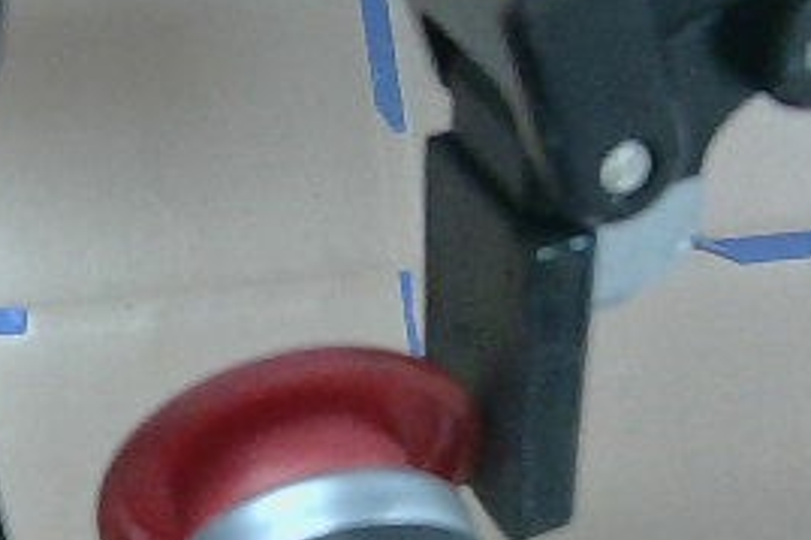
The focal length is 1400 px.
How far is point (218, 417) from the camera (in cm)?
13.4
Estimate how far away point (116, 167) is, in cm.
50.1
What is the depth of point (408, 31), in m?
0.515
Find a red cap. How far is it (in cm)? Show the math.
Position in the image: (278, 420)
Opposite edges: (98, 509), (458, 388)
Size in pixels = √((458 - 98)² + (509 - 388)²) = 380 px
Actual size ≈ 3.8 cm
Distance = focal length × actual size / size in pixels = 1400 × 3.8 / 380 = 14.0 cm
